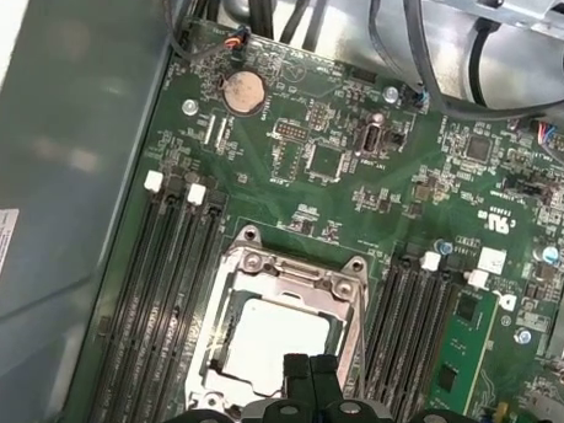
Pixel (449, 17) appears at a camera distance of 259 millimeters.
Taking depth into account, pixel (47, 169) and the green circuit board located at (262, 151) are 114 millimeters apart.
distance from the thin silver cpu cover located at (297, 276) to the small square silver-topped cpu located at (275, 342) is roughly 33 millimeters
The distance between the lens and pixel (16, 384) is 181 millimeters.
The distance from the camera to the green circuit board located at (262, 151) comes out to 242 millimeters.
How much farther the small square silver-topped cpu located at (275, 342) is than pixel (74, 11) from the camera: 104 millimeters.
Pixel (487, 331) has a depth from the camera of 215 millimeters.
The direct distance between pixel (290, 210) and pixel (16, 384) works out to 136 millimeters.
